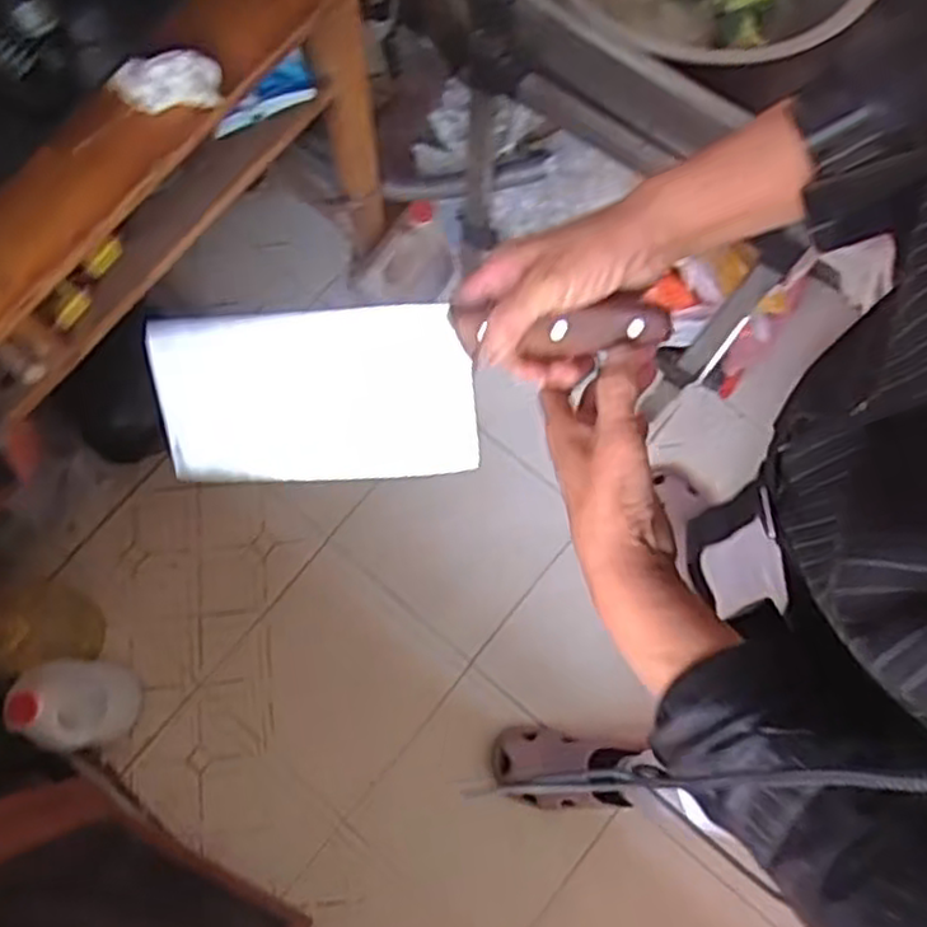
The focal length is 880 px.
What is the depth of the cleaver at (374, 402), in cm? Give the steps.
Edges: (150, 376), (667, 339)
True span: about 32.1 cm
Span in pixels = sqrt((667 - 150)^2 + (376 - 339)^2) = 518 px
Distance from the camera = focal length * true span / span in pixels = 880 * 32.1 / 518 = 54.5 cm
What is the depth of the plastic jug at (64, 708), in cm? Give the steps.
Edges: (3, 707), (142, 707)
True span: about 18.9 cm
Span in pixels = 142 - 3 = 139 px
Distance from the camera = focal length * true span / span in pixels = 880 * 18.9 / 139 = 119.7 cm
